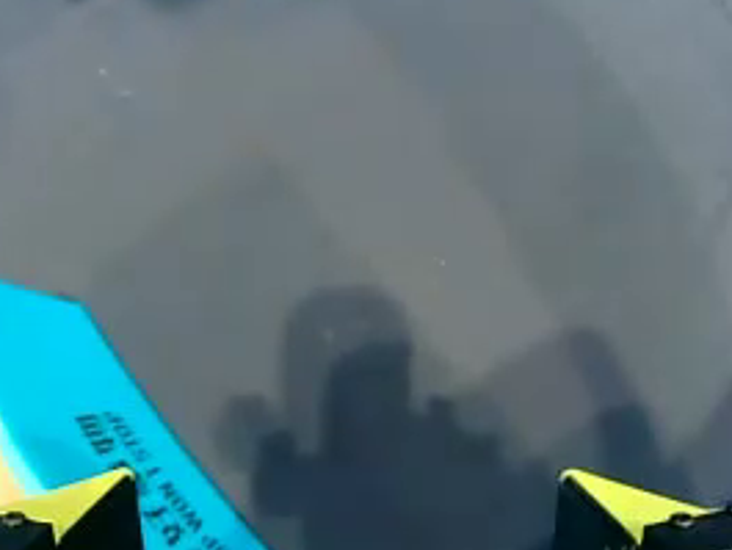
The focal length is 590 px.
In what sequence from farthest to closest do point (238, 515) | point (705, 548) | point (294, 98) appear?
point (294, 98), point (238, 515), point (705, 548)

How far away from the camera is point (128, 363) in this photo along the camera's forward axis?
307 mm

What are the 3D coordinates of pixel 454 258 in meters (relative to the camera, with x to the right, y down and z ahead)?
(0.048, -0.009, 0.315)

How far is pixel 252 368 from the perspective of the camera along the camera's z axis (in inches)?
12.06

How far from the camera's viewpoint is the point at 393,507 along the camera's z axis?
293 millimetres

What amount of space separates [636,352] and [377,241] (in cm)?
16.1

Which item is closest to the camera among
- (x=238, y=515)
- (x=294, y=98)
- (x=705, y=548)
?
(x=705, y=548)

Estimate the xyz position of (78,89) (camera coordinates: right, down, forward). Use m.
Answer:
(-0.189, -0.121, 0.338)

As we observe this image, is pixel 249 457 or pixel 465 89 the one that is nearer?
pixel 249 457

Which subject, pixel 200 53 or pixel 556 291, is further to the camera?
pixel 200 53

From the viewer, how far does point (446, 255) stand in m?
0.316

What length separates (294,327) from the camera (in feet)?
1.017

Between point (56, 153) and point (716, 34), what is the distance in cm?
46.2

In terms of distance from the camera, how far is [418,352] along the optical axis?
0.307 metres

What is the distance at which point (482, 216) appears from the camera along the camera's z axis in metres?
0.319

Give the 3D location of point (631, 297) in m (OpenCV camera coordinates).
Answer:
(0.152, 0.013, 0.310)

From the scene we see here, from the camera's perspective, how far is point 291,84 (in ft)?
1.099

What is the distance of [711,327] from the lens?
12.07 inches

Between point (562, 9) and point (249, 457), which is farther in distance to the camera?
point (562, 9)

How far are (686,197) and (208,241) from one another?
0.943 ft

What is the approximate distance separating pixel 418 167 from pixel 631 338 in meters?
0.156

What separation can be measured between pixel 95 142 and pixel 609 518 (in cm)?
34.3

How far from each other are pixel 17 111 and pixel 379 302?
0.276 m
